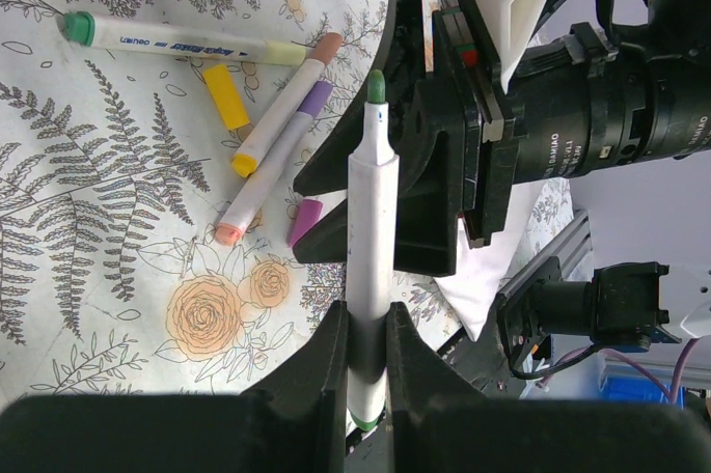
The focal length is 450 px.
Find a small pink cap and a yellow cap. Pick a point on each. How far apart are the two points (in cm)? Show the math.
Small pink cap: pixel (310, 205), depth ≈ 26.4 cm
Yellow cap: pixel (219, 81), depth ≈ 22.0 cm
Offset in the image plane ≈ 7.0 cm
Depth offset = 26.4 − 22.0 = 4.4 cm
Straight-line distance = √(offset in the image plane² + depth offset²) = √(7.0² + 4.4²) = 8.3 cm
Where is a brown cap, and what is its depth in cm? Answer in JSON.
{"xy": [326, 49], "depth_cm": 27.9}
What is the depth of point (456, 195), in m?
0.167
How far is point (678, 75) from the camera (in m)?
0.171
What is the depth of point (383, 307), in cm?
12.4
